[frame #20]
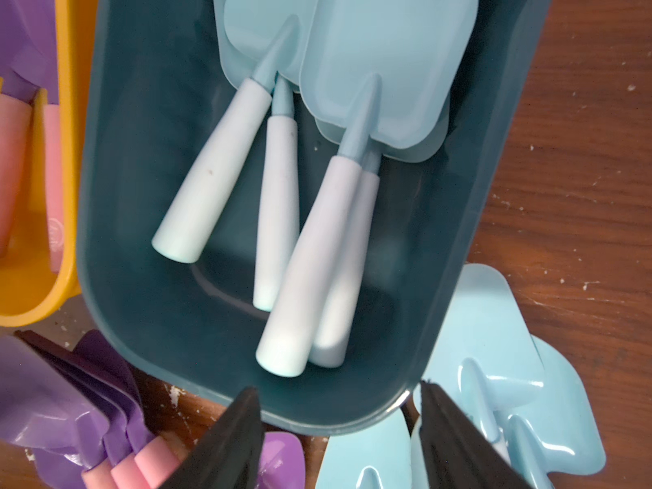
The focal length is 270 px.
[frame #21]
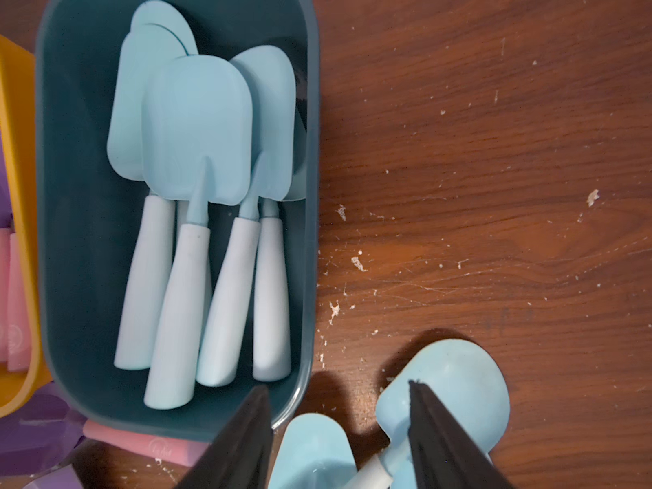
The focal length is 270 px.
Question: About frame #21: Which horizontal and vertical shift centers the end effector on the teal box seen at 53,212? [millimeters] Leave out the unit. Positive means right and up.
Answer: (-173, +29)

